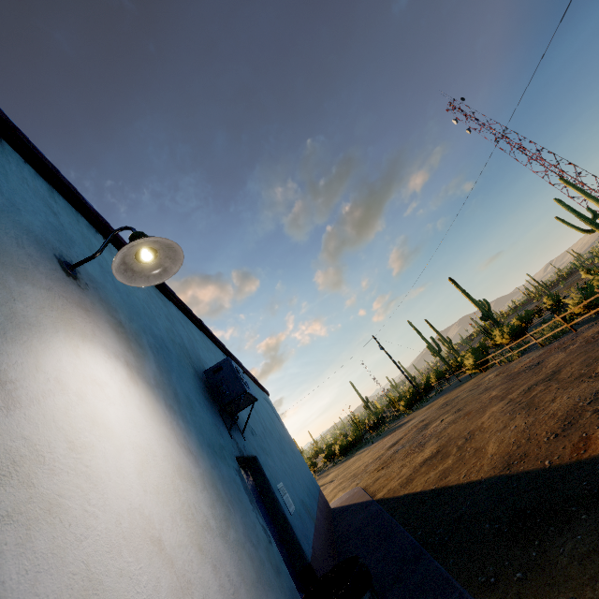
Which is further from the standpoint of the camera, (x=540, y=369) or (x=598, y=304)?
(x=598, y=304)

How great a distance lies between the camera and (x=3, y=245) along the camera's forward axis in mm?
1560

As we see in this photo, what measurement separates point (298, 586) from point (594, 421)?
178 inches

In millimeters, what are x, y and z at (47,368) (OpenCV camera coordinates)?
(-1140, 311, 1354)

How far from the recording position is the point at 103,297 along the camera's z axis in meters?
2.40

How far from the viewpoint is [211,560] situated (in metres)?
1.72

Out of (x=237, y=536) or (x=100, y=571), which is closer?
(x=100, y=571)

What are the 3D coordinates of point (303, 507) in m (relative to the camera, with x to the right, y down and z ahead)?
(0.08, 3.88, 5.57)

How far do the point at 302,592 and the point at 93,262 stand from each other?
4192 mm

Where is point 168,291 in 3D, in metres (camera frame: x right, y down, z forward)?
(-2.06, -0.13, 4.73)

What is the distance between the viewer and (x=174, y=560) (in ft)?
4.68

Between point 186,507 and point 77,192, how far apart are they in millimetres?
3080

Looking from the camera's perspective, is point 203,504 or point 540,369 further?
point 540,369

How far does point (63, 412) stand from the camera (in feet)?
4.24

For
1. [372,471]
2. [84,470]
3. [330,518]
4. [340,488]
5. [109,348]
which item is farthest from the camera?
[340,488]

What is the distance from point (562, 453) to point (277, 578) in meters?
4.10

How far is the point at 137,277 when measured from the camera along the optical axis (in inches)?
84.5

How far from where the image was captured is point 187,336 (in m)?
4.53

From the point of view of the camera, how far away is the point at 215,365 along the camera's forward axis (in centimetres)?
398

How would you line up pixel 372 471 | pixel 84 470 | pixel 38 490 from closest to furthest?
pixel 38 490 < pixel 84 470 < pixel 372 471

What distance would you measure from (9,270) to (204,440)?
6.41ft

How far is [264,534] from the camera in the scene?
278 centimetres

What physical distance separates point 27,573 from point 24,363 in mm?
753
